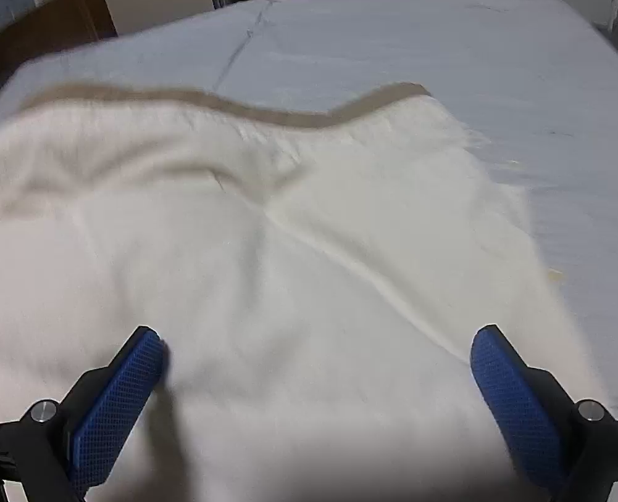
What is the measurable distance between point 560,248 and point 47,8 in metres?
1.33

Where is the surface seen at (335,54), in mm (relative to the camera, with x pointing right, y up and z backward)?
(35, 266, -462)

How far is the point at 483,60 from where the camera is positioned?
1.277 ft

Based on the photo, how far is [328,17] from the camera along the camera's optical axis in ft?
1.86

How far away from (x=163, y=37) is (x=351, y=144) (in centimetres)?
71.7

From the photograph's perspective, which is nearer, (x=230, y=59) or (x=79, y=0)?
(x=230, y=59)

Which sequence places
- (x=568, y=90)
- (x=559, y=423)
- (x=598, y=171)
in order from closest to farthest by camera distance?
1. (x=559, y=423)
2. (x=598, y=171)
3. (x=568, y=90)

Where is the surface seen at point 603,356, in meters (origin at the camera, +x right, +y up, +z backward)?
(0.170, -0.065, -0.164)

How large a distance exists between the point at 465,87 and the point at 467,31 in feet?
0.61

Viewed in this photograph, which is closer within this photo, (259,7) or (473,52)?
(473,52)

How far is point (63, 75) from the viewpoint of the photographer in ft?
2.36

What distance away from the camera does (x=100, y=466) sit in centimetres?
6.7

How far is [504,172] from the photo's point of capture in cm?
26.8

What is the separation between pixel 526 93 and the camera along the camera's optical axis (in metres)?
0.33

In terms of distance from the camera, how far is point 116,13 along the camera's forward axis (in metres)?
1.22

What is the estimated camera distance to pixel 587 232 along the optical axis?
0.715ft

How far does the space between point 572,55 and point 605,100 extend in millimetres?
123

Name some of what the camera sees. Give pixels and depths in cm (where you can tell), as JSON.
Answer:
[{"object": "cream garment", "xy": [258, 269]}, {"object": "pale blue bed", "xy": [598, 146], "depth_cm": 26.6}]
